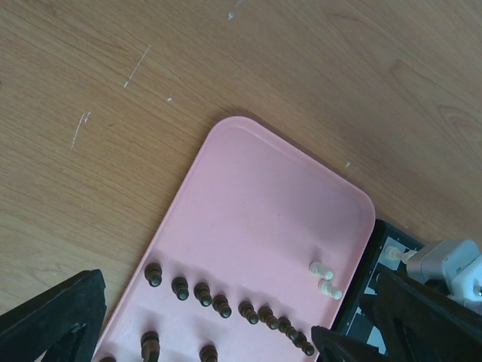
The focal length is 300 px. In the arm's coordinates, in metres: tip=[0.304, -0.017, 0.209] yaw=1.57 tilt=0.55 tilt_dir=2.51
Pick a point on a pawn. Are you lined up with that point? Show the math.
Pawn: pixel (201, 289)
Going straight down, the gripper lands at: (170, 218)
Error right in the image ≈ 0.027 m
Error up in the image ≈ -0.067 m
Image right, in the arm's axes = (cos(yaw), sin(yaw)) = (cos(1.57), sin(1.57)) = (0.001, 1.000)
Image up, in the arm's axes = (-sin(yaw), cos(yaw)) = (-1.000, 0.001)
Move = error right * image right + error up * image up = 0.027 * (0.001, 1.000) + (-0.067) * (-1.000, 0.001) = (0.067, 0.027) m
Goal = tip + move = (0.304, -0.017) + (0.067, 0.027) = (0.371, 0.010) m
Distance to move = sqrt(0.067^2 + 0.027^2) = 0.072 m
Lined up (within 0.02 m)? 0.072 >= 0.02, so no
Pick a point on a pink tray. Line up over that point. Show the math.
Pink tray: pixel (258, 211)
Going straight down, the gripper lands at: (170, 218)
Error right in the image ≈ 0.090 m
Error up in the image ≈ 0.005 m
Image right, in the arm's axes = (cos(yaw), sin(yaw)) = (cos(1.57), sin(1.57)) = (0.001, 1.000)
Image up, in the arm's axes = (-sin(yaw), cos(yaw)) = (-1.000, 0.001)
Move = error right * image right + error up * image up = 0.090 * (0.001, 1.000) + 0.005 * (-1.000, 0.001) = (-0.005, 0.090) m
Goal = tip + move = (0.304, -0.017) + (-0.005, 0.090) = (0.299, 0.073) m
Distance to move = sqrt((-0.005)^2 + 0.090^2) = 0.090 m
Lined up already (within 0.02 m)? 0.090 >= 0.02, so no
